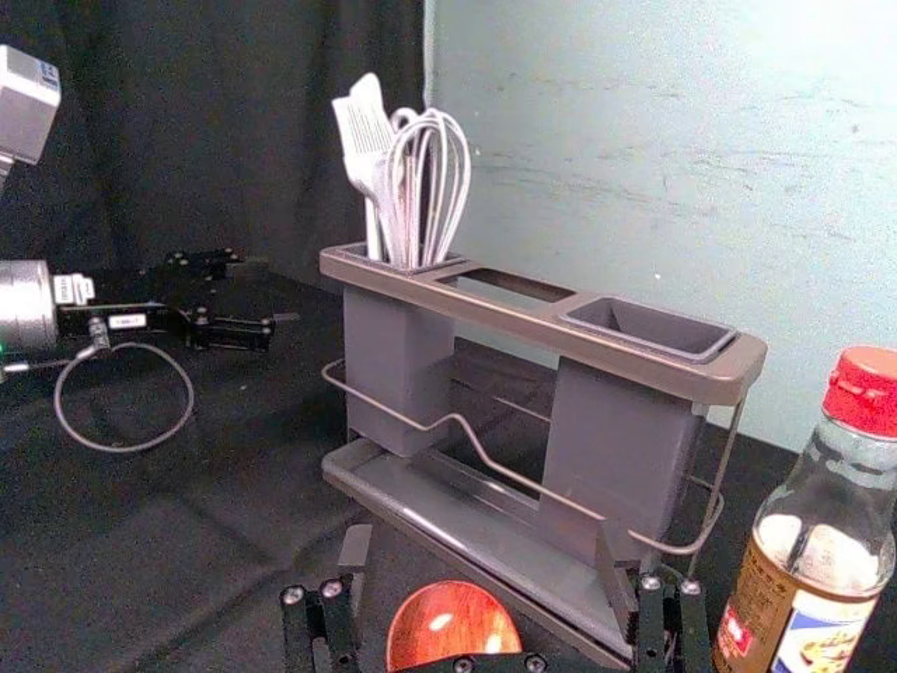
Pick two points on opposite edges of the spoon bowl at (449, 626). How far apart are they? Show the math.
True size ~ 5.6 cm
Edge pixels: (387, 631), (508, 611)
Size in the image = sqrt((508 - 387)**2 + (631 - 611)**2) = 123 px
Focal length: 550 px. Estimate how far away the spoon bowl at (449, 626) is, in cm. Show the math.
Depth = focal length * true size / size in the image = 550 * 5.6 / 123 = 25.0 cm
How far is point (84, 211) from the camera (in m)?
0.698
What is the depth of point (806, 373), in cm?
69.4
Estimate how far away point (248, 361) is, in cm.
54.8
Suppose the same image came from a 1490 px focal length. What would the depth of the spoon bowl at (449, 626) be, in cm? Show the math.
Depth = focal length * true size / size in the image = 1490 * 5.6 / 123 = 67.8 cm
